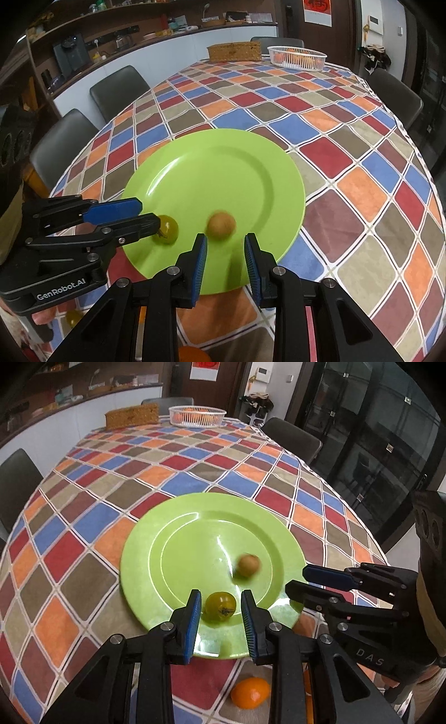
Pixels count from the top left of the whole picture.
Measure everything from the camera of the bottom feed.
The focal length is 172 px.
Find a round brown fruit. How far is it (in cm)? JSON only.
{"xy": [246, 565], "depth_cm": 18.2}
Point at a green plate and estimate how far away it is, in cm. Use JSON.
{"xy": [195, 543], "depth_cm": 21.0}
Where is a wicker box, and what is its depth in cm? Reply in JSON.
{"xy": [132, 419], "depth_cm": 51.4}
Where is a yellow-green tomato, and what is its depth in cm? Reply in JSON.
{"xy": [220, 607], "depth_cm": 14.3}
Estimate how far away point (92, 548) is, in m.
0.182
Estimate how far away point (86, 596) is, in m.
0.146
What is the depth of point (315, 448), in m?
0.476
